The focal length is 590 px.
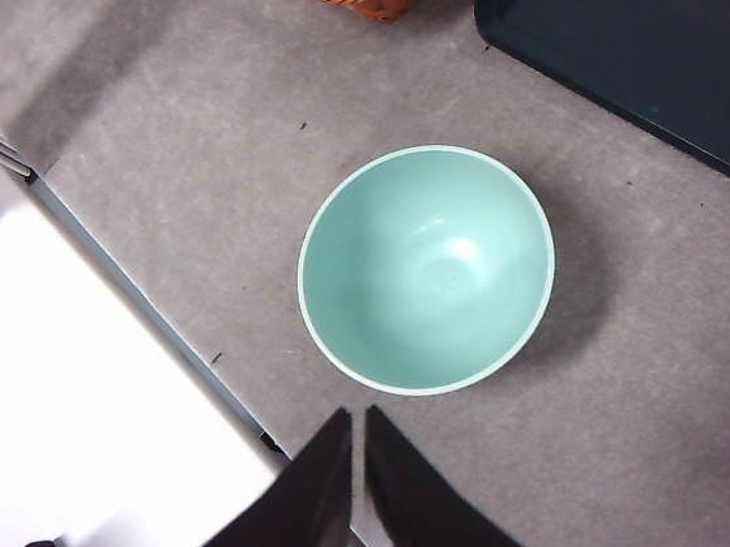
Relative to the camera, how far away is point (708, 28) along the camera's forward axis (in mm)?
312

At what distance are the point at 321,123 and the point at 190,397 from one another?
7.42 inches

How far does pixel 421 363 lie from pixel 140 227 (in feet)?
0.728

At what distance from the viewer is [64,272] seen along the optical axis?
406 mm

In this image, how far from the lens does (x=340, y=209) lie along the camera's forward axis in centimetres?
29.8

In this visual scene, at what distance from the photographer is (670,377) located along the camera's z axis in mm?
272

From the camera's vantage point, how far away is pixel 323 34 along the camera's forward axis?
398 millimetres

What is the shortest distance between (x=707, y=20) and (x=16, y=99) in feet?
1.617

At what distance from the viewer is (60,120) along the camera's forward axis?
0.457 meters

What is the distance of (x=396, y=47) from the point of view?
1.232ft

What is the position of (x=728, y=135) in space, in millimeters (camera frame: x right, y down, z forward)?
(177, -67, 292)

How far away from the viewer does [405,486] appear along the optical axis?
0.287 feet

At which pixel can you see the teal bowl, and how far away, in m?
(426,268), 0.323 m

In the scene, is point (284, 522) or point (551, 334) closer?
point (284, 522)

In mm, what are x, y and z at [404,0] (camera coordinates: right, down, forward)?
(24, -168, 368)

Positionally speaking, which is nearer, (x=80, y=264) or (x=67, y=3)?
(x=80, y=264)

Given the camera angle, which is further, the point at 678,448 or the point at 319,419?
the point at 319,419

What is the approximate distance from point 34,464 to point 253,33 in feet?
1.055
